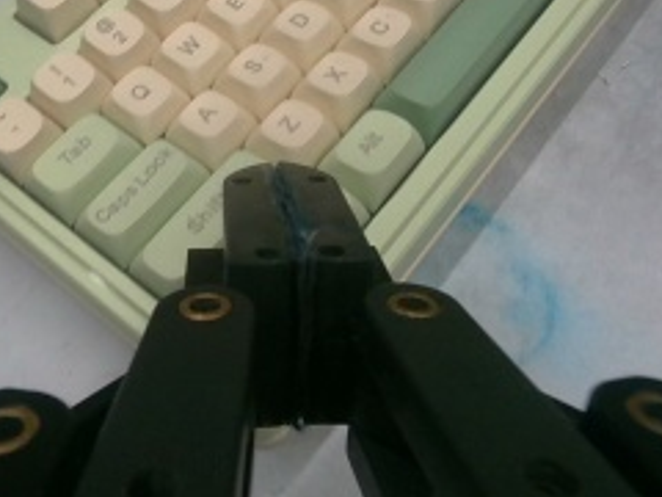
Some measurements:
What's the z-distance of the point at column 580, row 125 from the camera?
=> about 18.0 cm
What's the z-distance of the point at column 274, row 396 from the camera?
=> about 8.8 cm
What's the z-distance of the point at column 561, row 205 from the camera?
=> about 16.9 cm
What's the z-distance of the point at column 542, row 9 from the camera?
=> about 17.4 cm
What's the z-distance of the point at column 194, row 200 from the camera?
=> about 13.7 cm
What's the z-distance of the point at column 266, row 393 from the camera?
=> about 8.7 cm
